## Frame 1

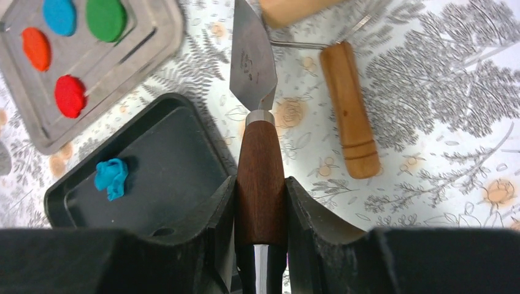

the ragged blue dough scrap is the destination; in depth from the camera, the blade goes farther
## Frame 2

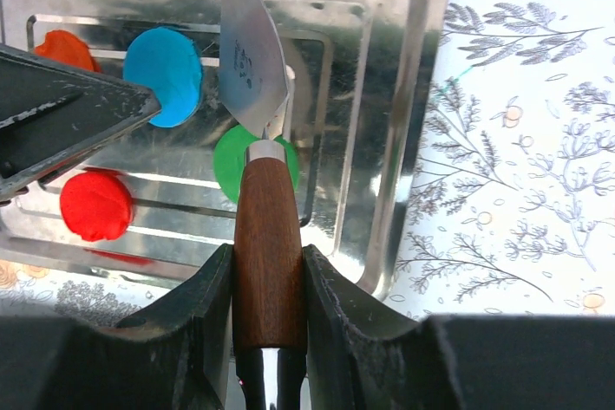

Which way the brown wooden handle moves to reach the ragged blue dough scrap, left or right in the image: left.
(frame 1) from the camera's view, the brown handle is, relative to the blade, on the right.
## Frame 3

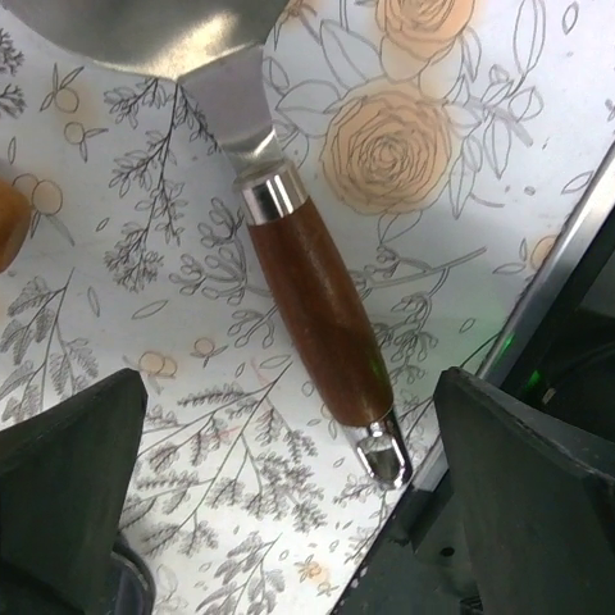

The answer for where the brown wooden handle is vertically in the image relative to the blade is down.
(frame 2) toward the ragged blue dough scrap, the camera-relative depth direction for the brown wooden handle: farther
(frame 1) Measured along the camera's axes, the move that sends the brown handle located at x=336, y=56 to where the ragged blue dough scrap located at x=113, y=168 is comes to 10.3 inches to the left, 4.0 inches down and 5.4 inches forward.
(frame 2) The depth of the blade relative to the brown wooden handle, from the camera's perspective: farther.
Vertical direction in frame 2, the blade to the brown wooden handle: down.
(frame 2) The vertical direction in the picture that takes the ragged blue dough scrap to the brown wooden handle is down.
